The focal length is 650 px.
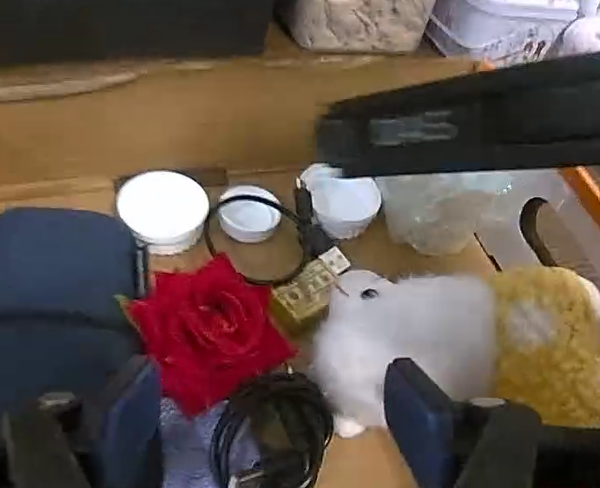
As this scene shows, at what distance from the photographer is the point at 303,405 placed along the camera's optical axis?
226 mm

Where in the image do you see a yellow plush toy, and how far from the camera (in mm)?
(550, 339), 224 mm

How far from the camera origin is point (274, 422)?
8.81 inches

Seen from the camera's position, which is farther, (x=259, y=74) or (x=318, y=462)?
(x=259, y=74)

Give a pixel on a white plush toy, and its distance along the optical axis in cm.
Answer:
(402, 330), 22.5 cm

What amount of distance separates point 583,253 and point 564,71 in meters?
0.18

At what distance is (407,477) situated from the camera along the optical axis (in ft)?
0.75

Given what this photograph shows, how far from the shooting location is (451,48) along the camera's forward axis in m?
0.45

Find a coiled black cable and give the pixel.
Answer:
[268,447]

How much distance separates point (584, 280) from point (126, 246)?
0.19 metres

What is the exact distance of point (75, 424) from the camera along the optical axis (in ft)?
0.33

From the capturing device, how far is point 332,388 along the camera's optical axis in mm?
226

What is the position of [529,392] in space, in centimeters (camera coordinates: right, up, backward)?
(8.3, -5.4, -22.0)

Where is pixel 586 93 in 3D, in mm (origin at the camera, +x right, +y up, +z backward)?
(54, 28, -111)

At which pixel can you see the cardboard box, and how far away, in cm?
(134,113), 27.9 cm

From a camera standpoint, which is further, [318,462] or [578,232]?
[578,232]

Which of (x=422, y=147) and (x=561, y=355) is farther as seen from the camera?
(x=561, y=355)

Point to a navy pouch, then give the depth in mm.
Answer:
(47, 296), 220 mm

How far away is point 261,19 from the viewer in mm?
400

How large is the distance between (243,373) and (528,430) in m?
0.14

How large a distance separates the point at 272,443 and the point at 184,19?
0.28m

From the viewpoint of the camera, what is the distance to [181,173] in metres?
0.31
